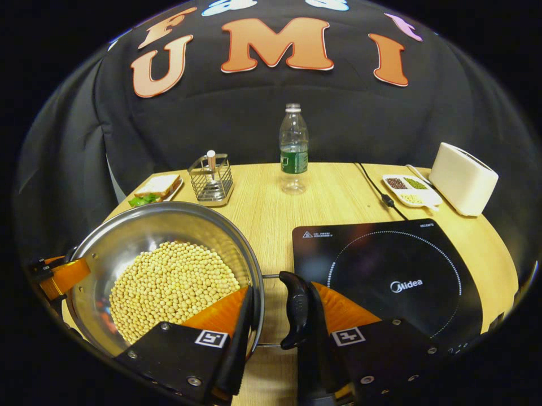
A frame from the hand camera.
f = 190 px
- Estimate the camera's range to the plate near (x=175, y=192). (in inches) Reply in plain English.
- The plate near (x=175, y=192) has a depth from the camera of 18.0 inches.
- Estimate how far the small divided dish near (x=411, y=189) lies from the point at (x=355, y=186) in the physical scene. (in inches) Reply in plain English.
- The direct distance between the point at (x=355, y=186) and the small divided dish near (x=411, y=189) works out to 7.1 inches.
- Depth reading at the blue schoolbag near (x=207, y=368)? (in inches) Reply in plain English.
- I don't see any blue schoolbag in this image.
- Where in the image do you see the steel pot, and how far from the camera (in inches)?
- (x=164, y=211), 8.7 inches
